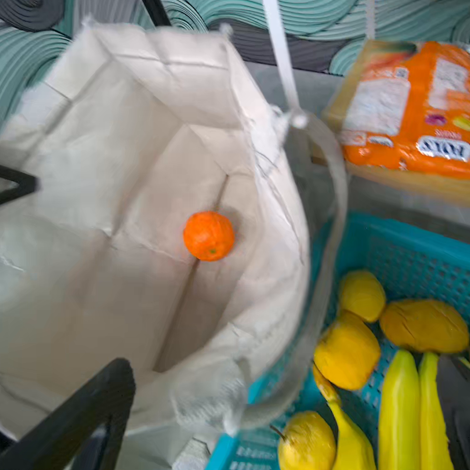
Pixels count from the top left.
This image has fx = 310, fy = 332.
Suppose someone stood far beyond both objects, looking straight back toward the camera. Which would be farther from them, the round orange toy fruit at (207, 235) or the orange packet at (413, 125)?
Options: the round orange toy fruit | the orange packet
the orange packet
If the lens is focused on the round orange toy fruit at (207, 235), should I tell the photographer to turn the focus farther or nearer to sharpen the orange packet at (413, 125)?
Options: farther | nearer
nearer
Sweeping your gaze from the left side of the picture, which of the orange packet at (413, 125) or the round orange toy fruit at (207, 235) would you notice earlier?
Options: the orange packet | the round orange toy fruit
the round orange toy fruit
To carry the orange packet at (413, 125) over to the round orange toy fruit at (207, 235), should the arm head toward the right side of the frame?
Options: yes | no
no
Measured horizontally, which side edge of the photo is a shorter distance from the bag at (65, 282): right or left?
Options: right | left
left
In top-left-origin pixel coordinates, would checking whether the y of the orange packet at (413, 125) exceeds the y of the round orange toy fruit at (207, 235) return true?
Options: yes | no
no
